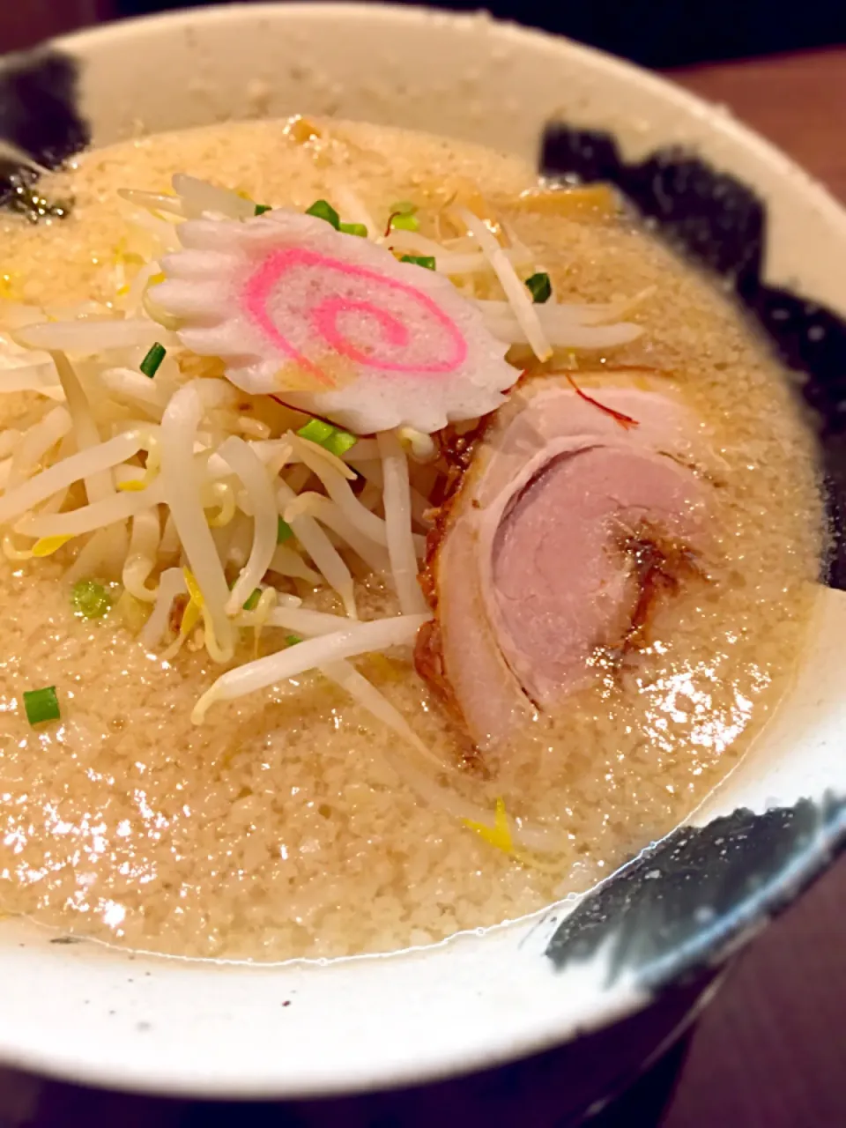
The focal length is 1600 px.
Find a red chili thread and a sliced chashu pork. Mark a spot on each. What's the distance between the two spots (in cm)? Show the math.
Red chili thread: at (603, 407), depth: about 27.9 cm
Sliced chashu pork: at (557, 545), depth: about 26.7 cm
Offset across the image: about 2.6 cm
Depth offset = 27.9 - 26.7 = 1.2 cm
Total distance = sqrt(offset across the image^2 + depth offset^2) = sqrt(2.6^2 + 1.2^2) = 2.9 cm
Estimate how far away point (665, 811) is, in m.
0.248
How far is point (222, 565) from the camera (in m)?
0.260
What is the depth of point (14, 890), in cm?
23.9
